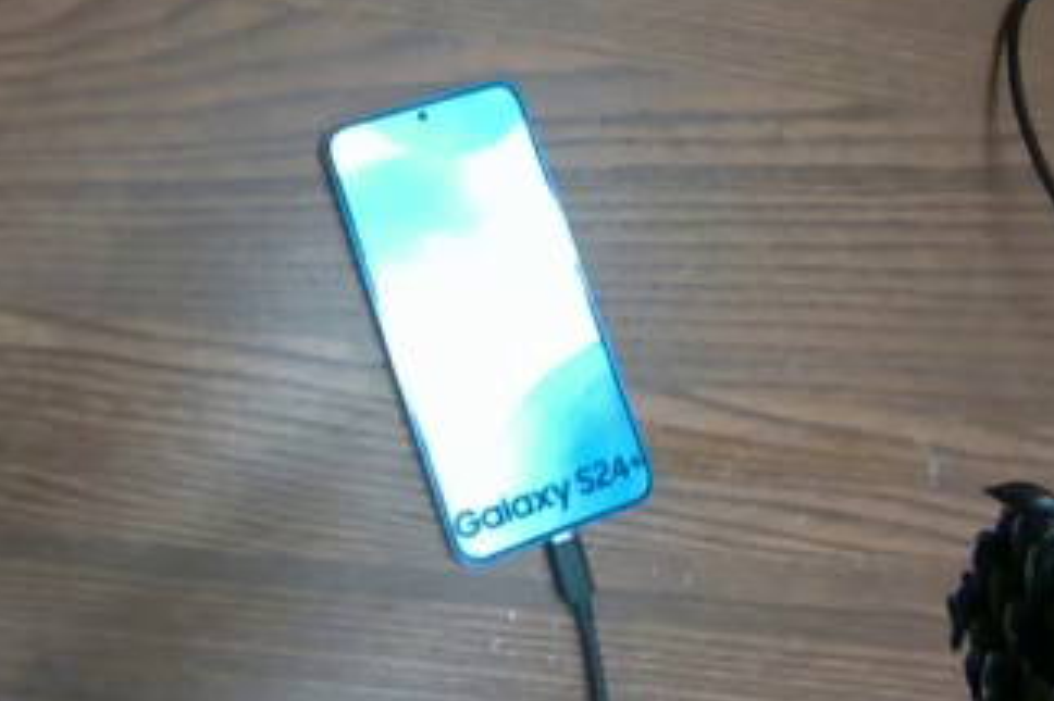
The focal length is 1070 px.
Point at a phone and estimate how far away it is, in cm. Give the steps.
Position in the image: (468, 259)
Edges: (419, 105), (559, 532)
Size in the image = sqrt((559 - 419)^2 + (532 - 105)^2) = 449 px
Physical size ≈ 15.6 cm
Depth = focal length * physical size / size in the image = 1070 * 15.6 / 449 = 37.2 cm
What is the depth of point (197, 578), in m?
0.348
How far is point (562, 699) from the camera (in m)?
0.360
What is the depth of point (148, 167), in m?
0.371
